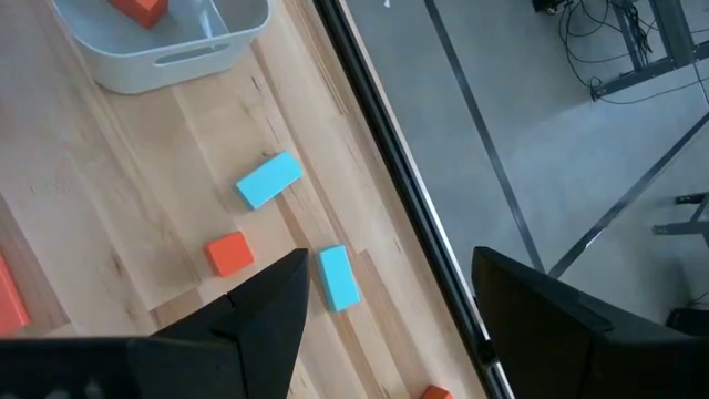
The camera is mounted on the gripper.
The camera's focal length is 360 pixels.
**Considering only the image's vertical axis, to reach the teal block at pixel (279, 172), which way does the red block at pixel (13, 314) need to move?**
Up

**Would the gripper be moving toward the teal block at pixel (279, 172) if it traveled left? Yes or no?**
Yes

**Is the red block at pixel (13, 314) to the right of the parallel jaws? Yes or no?**
No

**Can you tell whether the teal block at pixel (279, 172) is farther from the camera or closer to it than the red block at pixel (13, 314)?**
Farther

